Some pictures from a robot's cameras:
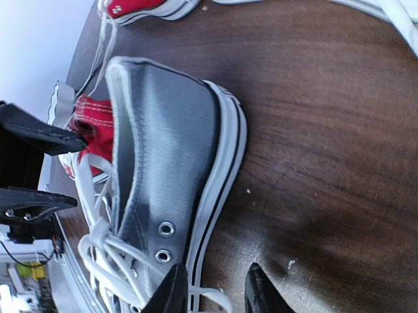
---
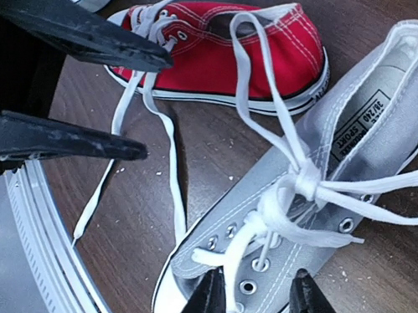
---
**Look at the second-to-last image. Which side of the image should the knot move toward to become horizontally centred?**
right

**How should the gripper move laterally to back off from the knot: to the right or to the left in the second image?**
left

